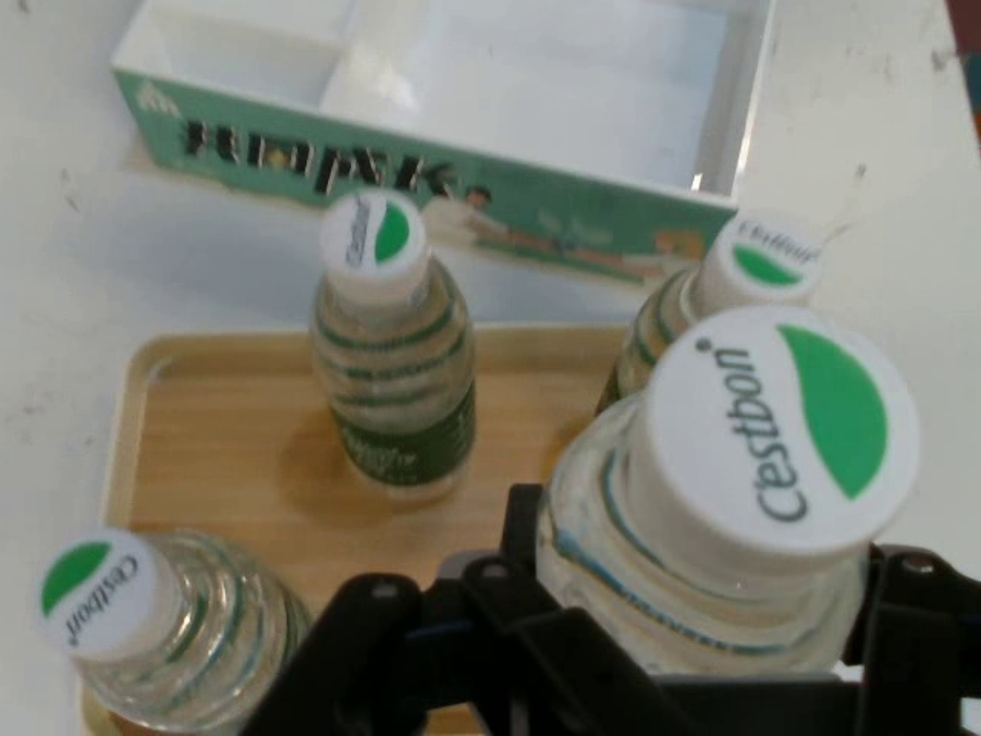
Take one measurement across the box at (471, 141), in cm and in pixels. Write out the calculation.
Real size ≈ 30.8 cm
Edges: (146, 141), (748, 141)
Size in the image = 748 - 146 = 602 px
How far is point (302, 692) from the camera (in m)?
0.11
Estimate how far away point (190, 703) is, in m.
0.27
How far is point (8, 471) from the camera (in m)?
0.44
